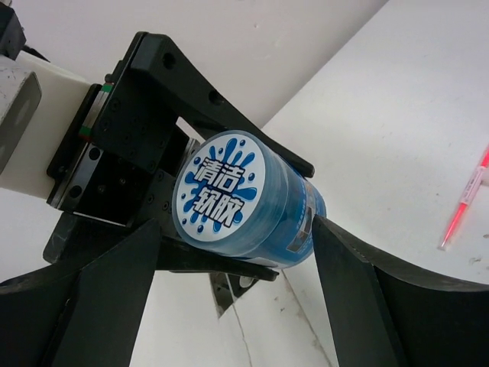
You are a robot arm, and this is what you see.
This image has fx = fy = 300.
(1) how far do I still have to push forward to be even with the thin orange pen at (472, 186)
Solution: About 12.3 cm.
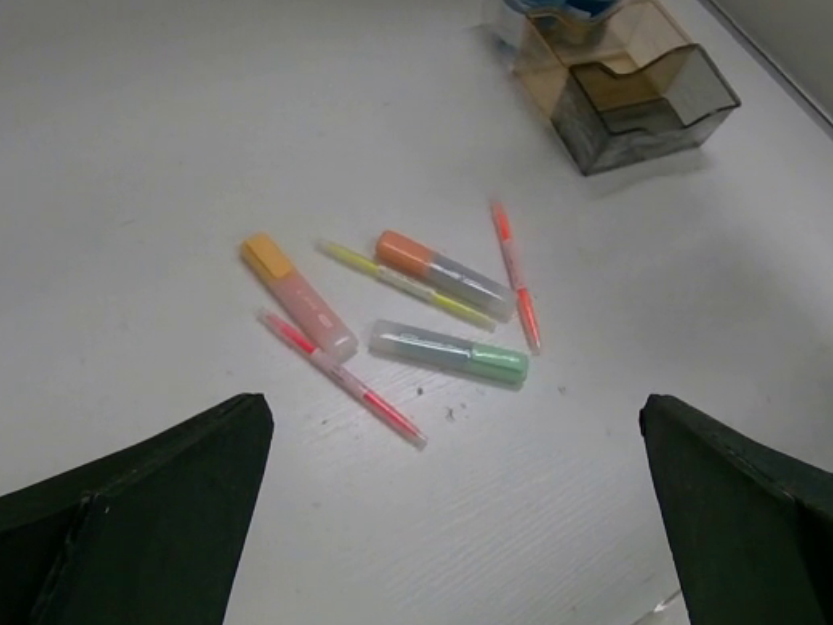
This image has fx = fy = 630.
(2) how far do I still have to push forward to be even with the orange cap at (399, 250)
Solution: About 27.5 cm.
